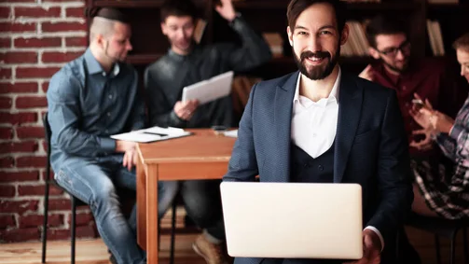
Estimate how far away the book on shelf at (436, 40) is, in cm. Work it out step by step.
Edge pixels: (432, 20), (439, 56)
Actual size ≈ 24.3 cm
Apparent size = √((439 − 432)² + (56 − 20)²) = 37 px
Focal length ≈ 680 px
Distance = focal length × actual size / apparent size = 680 × 24.3 / 37 = 446.6 cm
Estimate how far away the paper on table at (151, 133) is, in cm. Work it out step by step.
Edge pixels: (115, 139), (183, 129)
Actual size ≈ 32.9 cm
Apparent size = √((183 − 115)² + (139 − 129)²) = 69 px
Distance = focal length × actual size / apparent size = 680 × 32.9 / 69 = 324.2 cm
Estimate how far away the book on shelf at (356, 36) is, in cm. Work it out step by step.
Edge pixels: (353, 21), (353, 56)
Actual size ≈ 23.2 cm
Apparent size = 56 − 21 = 35 px
Distance = focal length × actual size / apparent size = 680 × 23.2 / 35 = 450.7 cm
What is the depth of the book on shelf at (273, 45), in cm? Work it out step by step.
Edge pixels: (267, 32), (281, 56)
Actual size ≈ 17.9 cm
Apparent size = √((281 − 267)² + (56 − 32)²) = 28 px
Distance = focal length × actual size / apparent size = 680 × 17.9 / 28 = 434.7 cm
